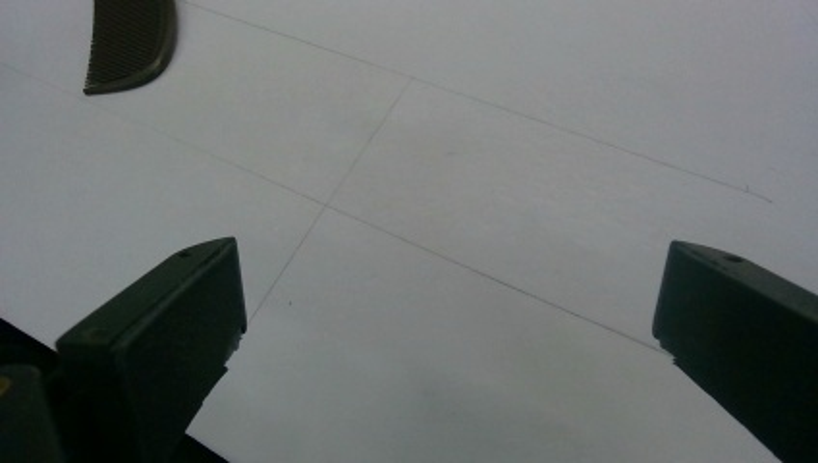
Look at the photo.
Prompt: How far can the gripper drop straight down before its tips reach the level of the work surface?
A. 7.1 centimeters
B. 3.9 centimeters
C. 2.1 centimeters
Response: A. 7.1 centimeters

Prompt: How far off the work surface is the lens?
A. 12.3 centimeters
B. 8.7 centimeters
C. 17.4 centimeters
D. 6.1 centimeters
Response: C. 17.4 centimeters

